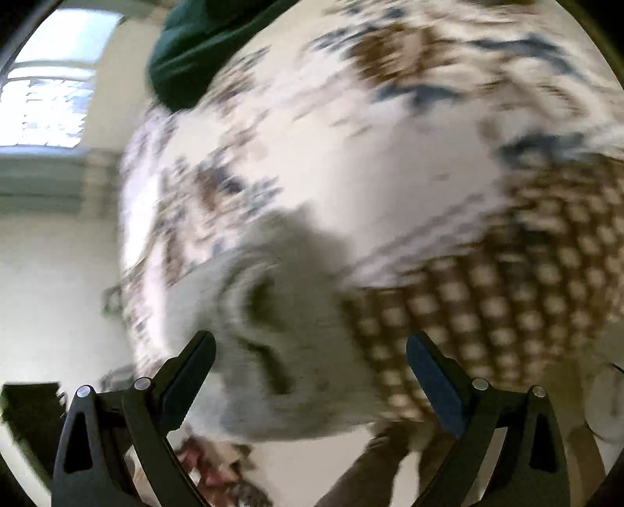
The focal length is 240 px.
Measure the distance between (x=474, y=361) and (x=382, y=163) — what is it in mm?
246

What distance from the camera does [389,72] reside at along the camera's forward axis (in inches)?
8.84

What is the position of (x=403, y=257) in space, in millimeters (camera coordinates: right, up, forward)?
(103, 10, 245)

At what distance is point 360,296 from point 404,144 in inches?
7.31

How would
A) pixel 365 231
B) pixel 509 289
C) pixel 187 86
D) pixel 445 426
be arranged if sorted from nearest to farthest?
pixel 445 426
pixel 509 289
pixel 365 231
pixel 187 86

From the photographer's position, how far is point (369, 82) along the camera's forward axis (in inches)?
9.59

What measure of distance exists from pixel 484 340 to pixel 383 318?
0.398 feet

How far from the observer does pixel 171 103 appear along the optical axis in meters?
0.550

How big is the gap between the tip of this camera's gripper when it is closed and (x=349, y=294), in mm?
163

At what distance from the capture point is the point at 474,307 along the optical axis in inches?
7.93

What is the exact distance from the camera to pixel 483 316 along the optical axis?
19.5 cm

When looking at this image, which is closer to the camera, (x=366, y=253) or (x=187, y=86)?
(x=366, y=253)

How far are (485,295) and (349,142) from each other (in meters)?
0.238

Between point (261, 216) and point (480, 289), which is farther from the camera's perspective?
point (261, 216)

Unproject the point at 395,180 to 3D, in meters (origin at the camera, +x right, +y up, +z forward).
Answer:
(0.097, 0.096, 0.244)

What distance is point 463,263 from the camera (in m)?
0.208

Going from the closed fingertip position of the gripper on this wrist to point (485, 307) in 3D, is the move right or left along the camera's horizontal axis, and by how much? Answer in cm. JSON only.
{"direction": "right", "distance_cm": 18.0}

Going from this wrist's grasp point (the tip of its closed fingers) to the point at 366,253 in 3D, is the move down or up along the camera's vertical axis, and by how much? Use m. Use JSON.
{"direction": "up", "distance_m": 0.052}

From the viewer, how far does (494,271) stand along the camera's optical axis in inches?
7.39

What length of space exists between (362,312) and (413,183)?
0.523 ft

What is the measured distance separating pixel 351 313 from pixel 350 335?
27mm

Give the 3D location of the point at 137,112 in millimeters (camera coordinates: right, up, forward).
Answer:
(-1101, 993, 1002)

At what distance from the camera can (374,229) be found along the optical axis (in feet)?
0.862

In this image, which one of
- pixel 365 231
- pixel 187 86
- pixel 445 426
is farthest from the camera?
pixel 187 86

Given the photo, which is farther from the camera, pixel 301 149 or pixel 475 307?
pixel 301 149

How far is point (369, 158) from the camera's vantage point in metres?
0.258

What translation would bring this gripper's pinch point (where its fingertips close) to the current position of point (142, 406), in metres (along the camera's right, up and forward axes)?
(-0.056, -0.010, -0.074)
